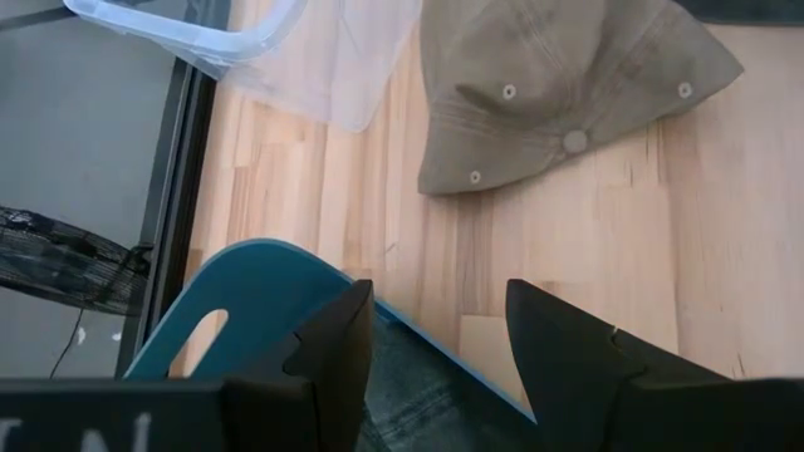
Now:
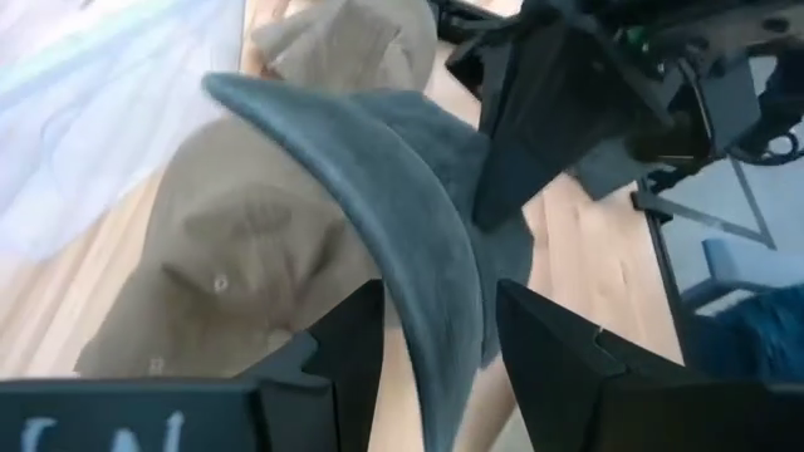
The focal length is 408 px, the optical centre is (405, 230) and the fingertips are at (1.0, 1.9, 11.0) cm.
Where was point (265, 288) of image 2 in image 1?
[550, 88]
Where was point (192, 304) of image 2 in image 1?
[489, 119]
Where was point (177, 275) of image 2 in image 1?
[471, 92]
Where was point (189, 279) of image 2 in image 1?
[481, 93]
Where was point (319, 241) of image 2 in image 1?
[597, 16]
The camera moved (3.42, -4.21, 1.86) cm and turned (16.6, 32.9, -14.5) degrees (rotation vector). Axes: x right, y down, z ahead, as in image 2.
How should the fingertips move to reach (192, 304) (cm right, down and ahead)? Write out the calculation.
Match in image 1: (489, 119)
Lens distortion: small
Without the rotation = (489, 119) rotated by (-16.6, -32.9, 14.5) degrees = (259, 234)
Shift in y = 234 - 304 = -70 px
Pixels from centre = 234 - 230 = 4 px
Depth = (focal length * move down - pixels from centre * move ahead) / shift = (408 * (-4.21) - 4 * 1.86) / (-70) = (-1717.68 - 7.44) / (-70) = -1725.12 / (-70) = 24.6 cm
Right of the camera = (x - centre x) * depth / focal length = (192 - 405) * 24.6 / 408 = -12.8 cm
Down from the camera = (y - centre y) * depth / focal length = (304 - 230) * 24.6 / 408 = 4.5 cm
Offset = (right, down, depth) - fingertips = (-12.8, 4.5, 24.6) - (1.0, 1.9, 11.0) = (-13.8, 2.6, 13.6) cm
If I closed now, would that point be between the fingertips? no
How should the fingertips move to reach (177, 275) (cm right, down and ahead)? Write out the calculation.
Match in image 1: (471, 92)
Lens distortion: small
Without the rotation = (471, 92) rotated by (-16.6, -32.9, 14.5) degrees = (249, 203)
Shift in x = 249 - 177 = 72 px
Pixels from centre = 249 - 405 = -156 px
Depth = (focal length * move right - pixels from centre * move ahead) / shift = (408 * 3.42 - (-156) * 1.86) / 72 = (1395.36 - (-290.16)) / 72 = 1685.52 / 72 = 23.4 cm
Right of the camera = (x - centre x) * depth / focal length = (177 - 405) * 23.4 / 408 = -13.1 cm
Down from the camera = (y - centre y) * depth / focal length = (275 - 230) * 23.4 / 408 = 2.6 cm
Offset = (right, down, depth) - fingertips = (-13.1, 2.6, 23.4) - (1.0, 1.9, 11.0) = (-14.1, 0.7, 12.4) cm
If I closed now, would that point be between the fingertips? no
